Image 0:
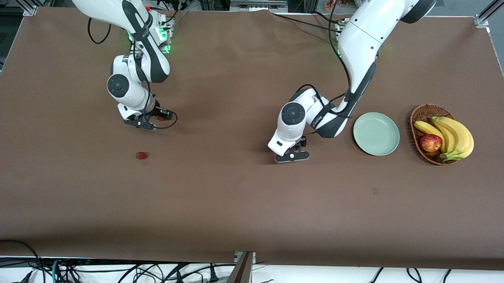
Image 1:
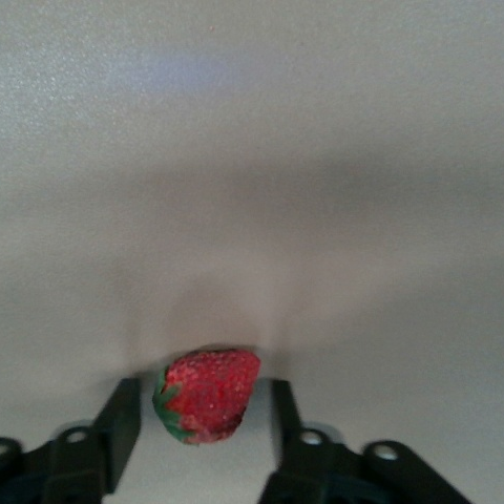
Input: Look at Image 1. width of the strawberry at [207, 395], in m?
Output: 0.035 m
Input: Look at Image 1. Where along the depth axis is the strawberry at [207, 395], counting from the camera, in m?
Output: 0.138 m
